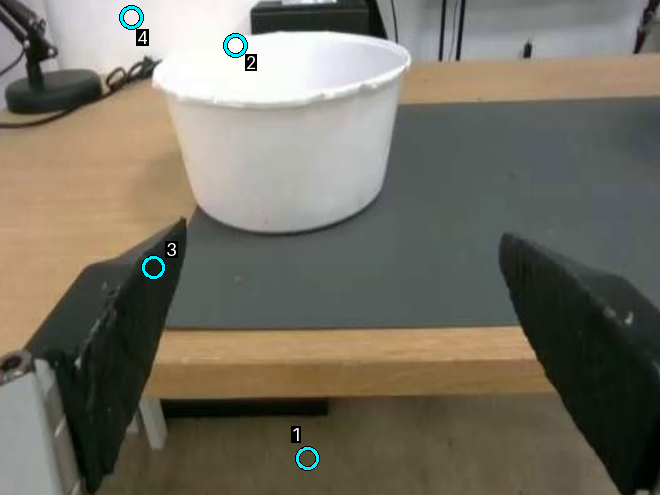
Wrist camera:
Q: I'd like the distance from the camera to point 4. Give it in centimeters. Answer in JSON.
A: {"estimate_cm": 78.6}
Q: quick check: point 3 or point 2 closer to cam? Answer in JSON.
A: {"estimate": "point 3"}
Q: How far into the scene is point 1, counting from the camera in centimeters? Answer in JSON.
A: {"estimate_cm": 109.7}
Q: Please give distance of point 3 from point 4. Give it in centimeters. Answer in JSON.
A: {"estimate_cm": 84.3}
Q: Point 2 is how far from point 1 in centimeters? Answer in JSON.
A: {"estimate_cm": 88.3}
